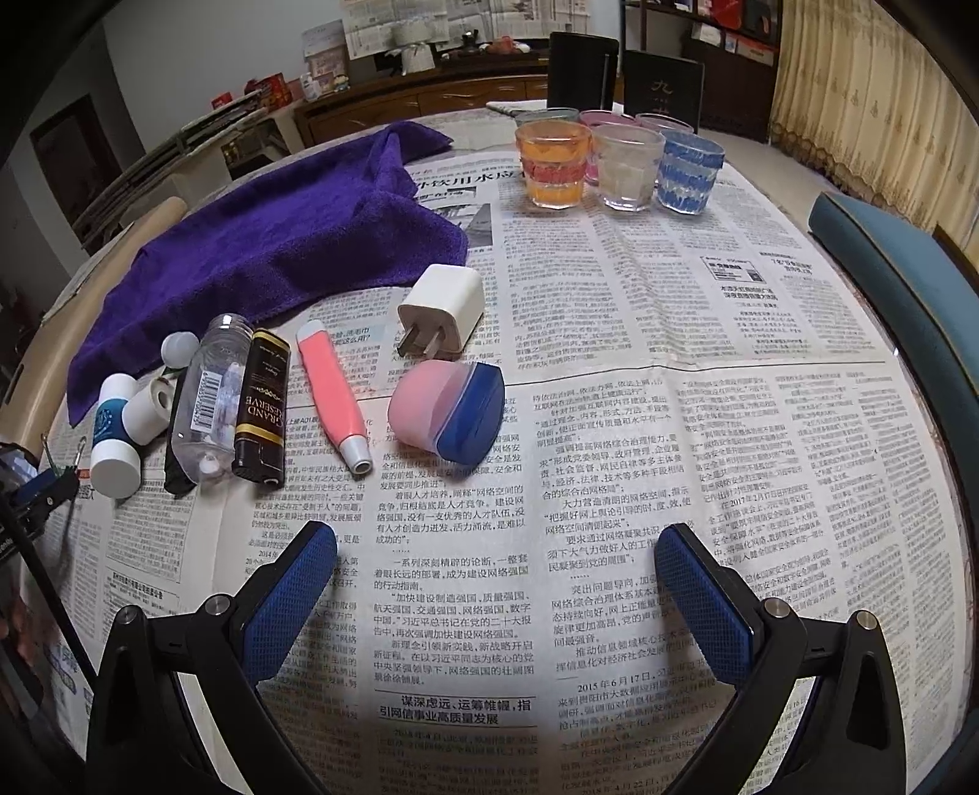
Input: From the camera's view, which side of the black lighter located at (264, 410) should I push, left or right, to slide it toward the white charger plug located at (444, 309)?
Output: Left.
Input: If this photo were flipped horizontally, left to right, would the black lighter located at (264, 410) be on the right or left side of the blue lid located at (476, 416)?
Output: Right.
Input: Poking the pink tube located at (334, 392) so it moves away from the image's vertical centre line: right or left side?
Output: Right.
